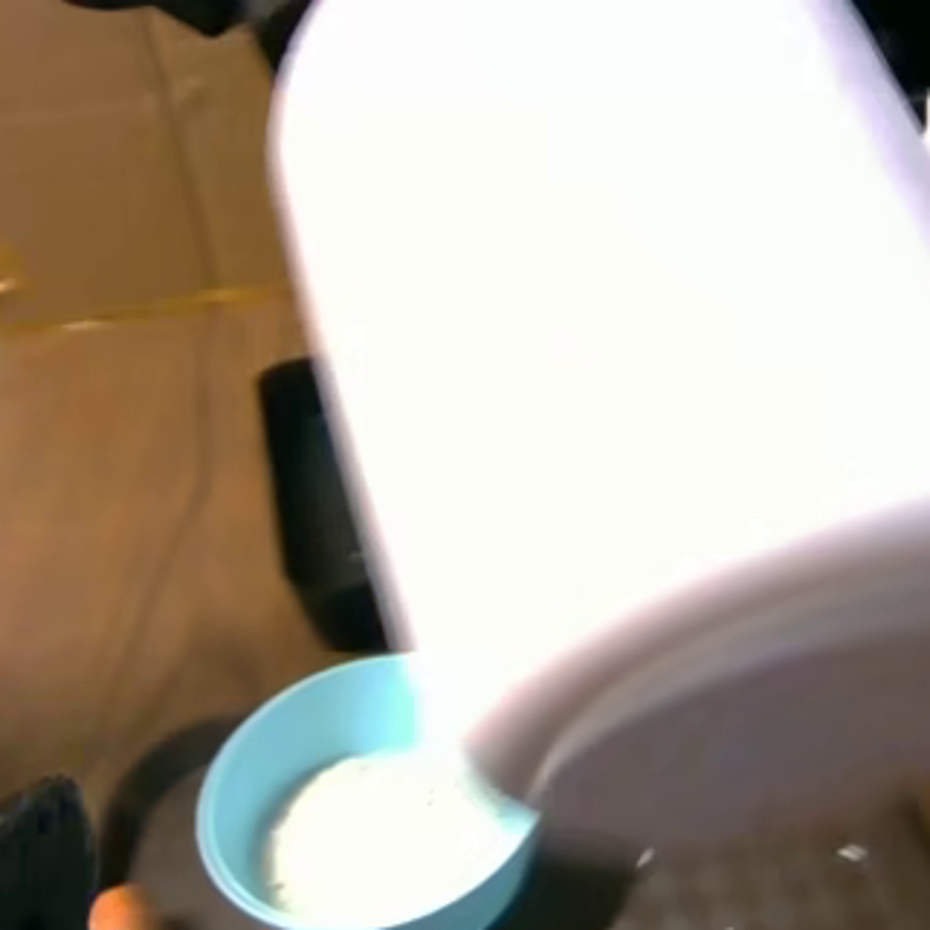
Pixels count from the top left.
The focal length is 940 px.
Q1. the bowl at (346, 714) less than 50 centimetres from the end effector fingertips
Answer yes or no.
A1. yes

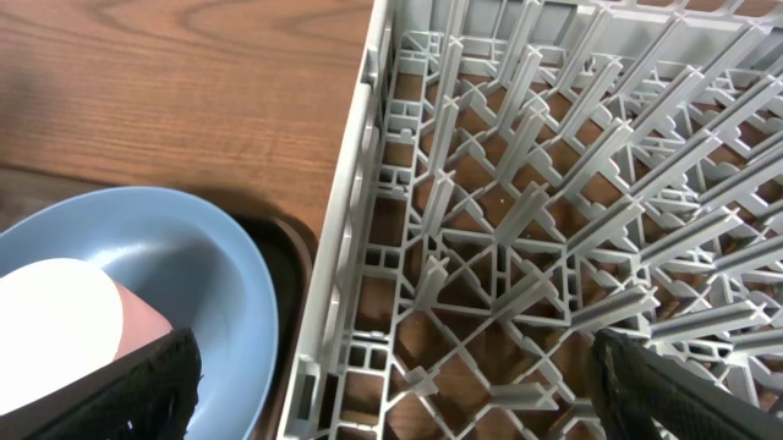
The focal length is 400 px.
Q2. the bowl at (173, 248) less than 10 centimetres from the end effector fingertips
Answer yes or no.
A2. no

